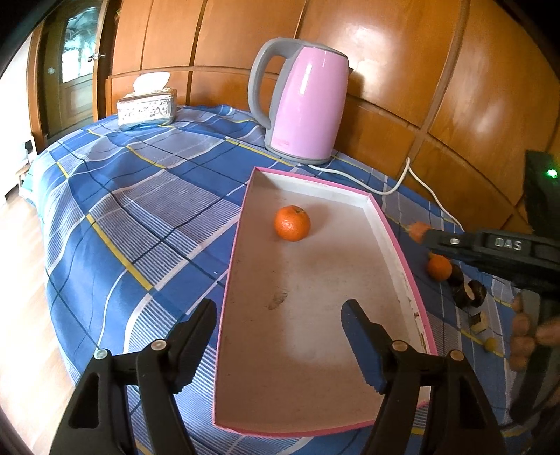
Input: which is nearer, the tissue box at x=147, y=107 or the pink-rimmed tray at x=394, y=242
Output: the pink-rimmed tray
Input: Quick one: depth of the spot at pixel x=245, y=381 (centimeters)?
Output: around 13.2 cm
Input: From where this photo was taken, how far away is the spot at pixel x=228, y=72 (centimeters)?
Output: around 51.7 cm
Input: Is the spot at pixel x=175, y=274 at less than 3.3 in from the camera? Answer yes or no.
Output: no
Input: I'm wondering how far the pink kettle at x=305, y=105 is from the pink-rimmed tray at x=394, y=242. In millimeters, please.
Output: around 274 mm
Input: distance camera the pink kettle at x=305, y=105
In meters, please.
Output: around 0.323 m
